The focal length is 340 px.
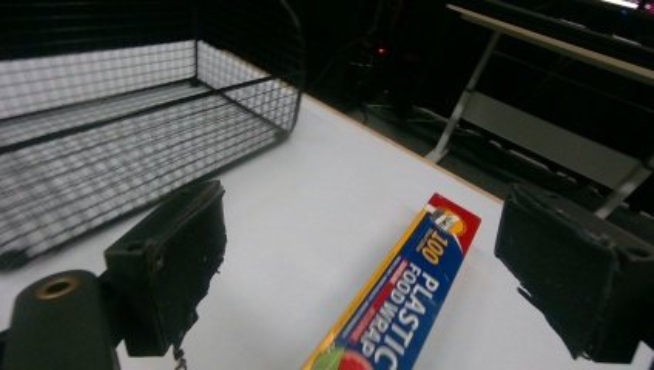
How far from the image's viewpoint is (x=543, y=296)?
78mm

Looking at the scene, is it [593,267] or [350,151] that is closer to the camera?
[593,267]

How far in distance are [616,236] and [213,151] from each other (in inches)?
15.20

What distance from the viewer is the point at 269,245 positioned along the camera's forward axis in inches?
12.26

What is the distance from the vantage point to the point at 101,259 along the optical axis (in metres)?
0.261

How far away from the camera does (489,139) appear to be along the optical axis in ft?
6.915

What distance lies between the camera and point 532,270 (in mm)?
80

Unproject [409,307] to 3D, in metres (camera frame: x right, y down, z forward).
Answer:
(0.058, 0.084, 0.231)

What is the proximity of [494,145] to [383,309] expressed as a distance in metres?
2.146

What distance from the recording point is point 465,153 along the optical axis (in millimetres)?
1905

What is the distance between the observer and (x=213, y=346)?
232 millimetres

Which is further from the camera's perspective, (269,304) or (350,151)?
(350,151)

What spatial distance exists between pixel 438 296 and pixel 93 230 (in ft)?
0.927

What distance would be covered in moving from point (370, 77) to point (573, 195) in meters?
1.301

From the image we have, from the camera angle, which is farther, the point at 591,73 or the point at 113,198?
the point at 591,73

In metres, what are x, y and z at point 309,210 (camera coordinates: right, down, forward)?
(-0.018, 0.026, 0.360)

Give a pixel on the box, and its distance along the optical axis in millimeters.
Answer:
(409, 307), 231 millimeters

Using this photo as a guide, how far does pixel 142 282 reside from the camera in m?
0.062
